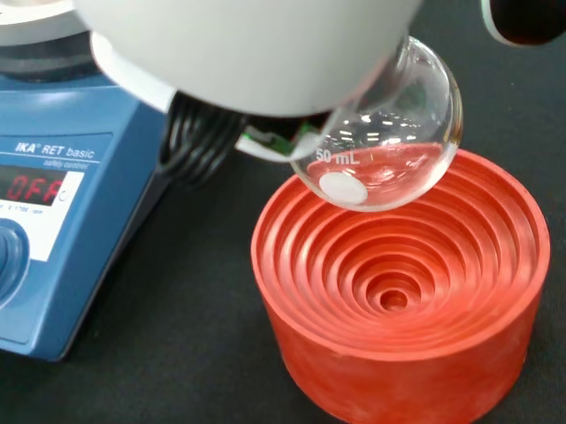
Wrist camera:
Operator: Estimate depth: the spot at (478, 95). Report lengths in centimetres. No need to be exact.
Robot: About 29 cm from the camera.
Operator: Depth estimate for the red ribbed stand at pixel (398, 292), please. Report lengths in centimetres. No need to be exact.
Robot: 20 cm, roughly.
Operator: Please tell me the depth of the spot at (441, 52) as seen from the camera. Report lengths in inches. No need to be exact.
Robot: The spot at (441, 52) sits about 13 in away.
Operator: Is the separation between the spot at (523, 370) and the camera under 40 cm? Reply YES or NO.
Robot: YES
